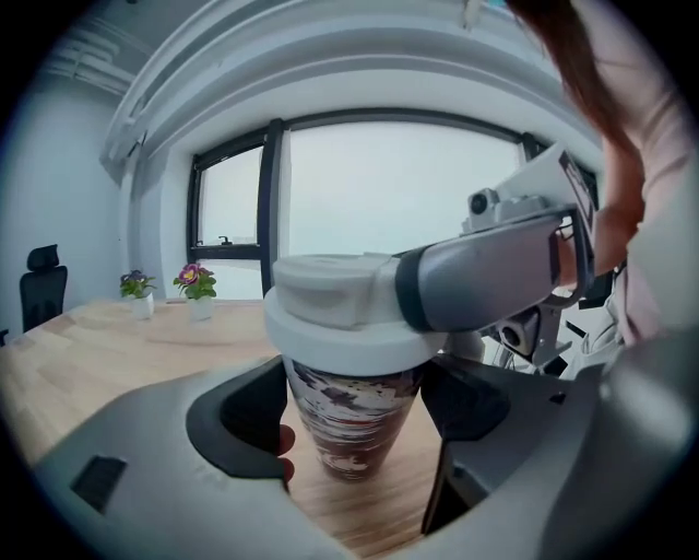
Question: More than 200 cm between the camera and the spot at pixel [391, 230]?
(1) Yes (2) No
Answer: (2)

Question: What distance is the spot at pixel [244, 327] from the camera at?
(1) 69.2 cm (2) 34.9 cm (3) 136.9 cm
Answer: (2)

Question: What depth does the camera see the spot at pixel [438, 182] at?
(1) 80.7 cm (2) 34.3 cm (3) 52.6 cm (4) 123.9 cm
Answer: (1)

